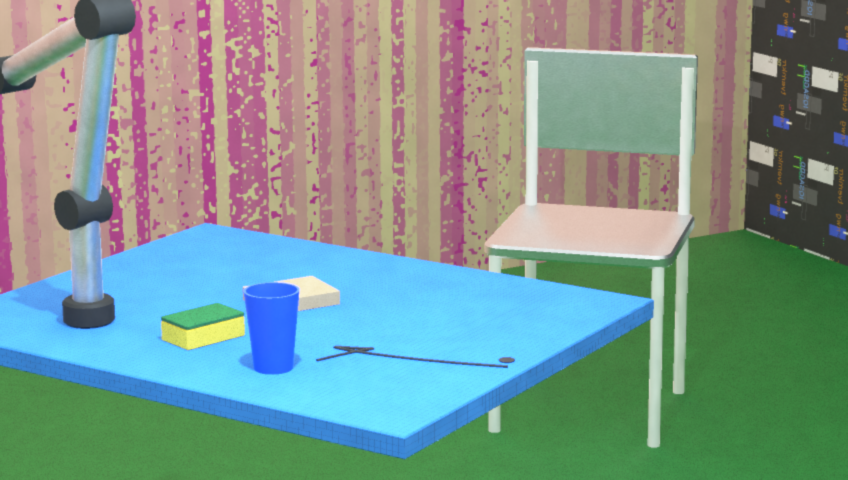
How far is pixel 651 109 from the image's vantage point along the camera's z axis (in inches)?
195.64

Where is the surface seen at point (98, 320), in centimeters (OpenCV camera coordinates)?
(-45.9, 11.4, 290.7)

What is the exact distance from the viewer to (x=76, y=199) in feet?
9.381

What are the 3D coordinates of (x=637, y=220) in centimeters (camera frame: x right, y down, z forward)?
(51.3, -4.7, 495.5)

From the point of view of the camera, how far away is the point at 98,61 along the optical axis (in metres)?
2.783

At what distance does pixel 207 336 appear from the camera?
2828 mm

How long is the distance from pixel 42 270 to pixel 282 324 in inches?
114.31

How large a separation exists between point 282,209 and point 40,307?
2.793 metres

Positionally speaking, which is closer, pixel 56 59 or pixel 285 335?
pixel 285 335

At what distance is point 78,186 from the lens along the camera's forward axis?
2.862m

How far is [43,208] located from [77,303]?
258.6cm

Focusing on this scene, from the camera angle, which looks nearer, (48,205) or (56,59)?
(56,59)

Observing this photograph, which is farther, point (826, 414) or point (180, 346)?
point (826, 414)

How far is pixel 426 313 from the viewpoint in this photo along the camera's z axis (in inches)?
117.01

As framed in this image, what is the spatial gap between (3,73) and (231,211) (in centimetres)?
257.8

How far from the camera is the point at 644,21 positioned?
246.48 inches

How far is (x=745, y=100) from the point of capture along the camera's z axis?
6.525 m
